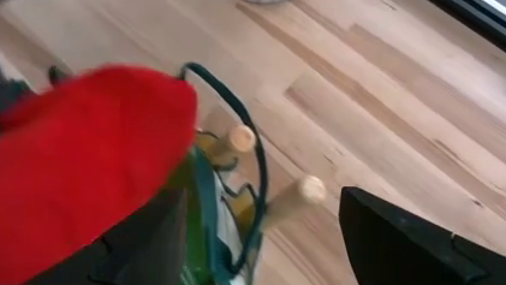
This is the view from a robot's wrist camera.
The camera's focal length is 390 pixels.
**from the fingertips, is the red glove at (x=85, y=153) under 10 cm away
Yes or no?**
Yes.

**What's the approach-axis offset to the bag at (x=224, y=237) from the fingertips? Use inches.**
4.3 in along the approach axis.

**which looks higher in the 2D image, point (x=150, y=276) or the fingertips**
The fingertips are higher in the 2D image.

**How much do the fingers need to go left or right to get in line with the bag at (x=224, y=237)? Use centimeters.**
Around 1.7 cm left.

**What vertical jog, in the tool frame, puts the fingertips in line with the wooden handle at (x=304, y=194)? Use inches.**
It's 1.6 in down.

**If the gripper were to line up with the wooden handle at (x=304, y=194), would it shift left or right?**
Confirmed: right.

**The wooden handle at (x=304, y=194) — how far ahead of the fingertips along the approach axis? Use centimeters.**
It's 7.7 cm.

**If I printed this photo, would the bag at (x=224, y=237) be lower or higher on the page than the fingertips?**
In the photo, the bag at (x=224, y=237) appears lower than the fingertips.

